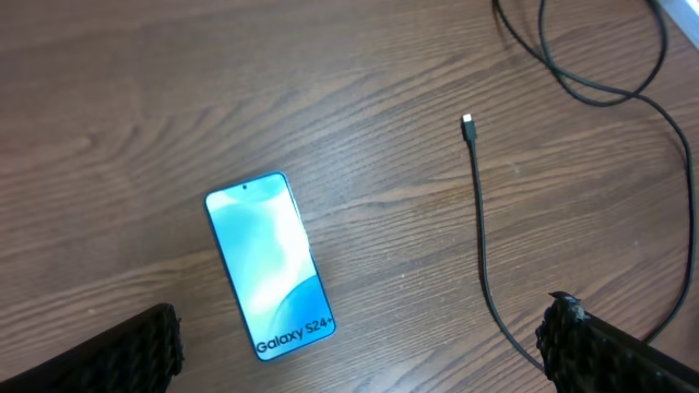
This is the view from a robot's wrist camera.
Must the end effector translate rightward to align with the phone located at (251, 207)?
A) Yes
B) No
B) No
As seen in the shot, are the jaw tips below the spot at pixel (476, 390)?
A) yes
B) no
B) no
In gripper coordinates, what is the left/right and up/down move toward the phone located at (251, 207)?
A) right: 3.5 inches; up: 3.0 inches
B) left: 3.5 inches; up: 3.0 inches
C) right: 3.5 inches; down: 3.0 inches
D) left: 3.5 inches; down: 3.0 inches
D) left: 3.5 inches; down: 3.0 inches
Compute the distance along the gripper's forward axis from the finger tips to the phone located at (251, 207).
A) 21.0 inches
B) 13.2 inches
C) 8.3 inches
C) 8.3 inches
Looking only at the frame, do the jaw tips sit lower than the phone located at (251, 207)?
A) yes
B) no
A) yes
